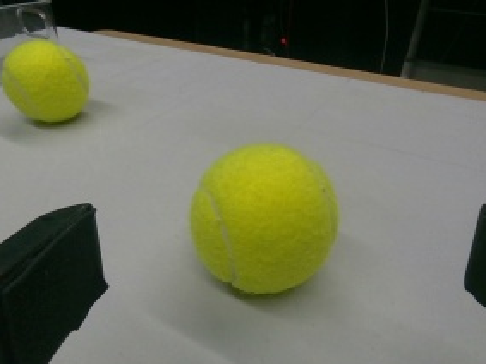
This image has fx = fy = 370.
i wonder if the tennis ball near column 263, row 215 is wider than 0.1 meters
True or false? false
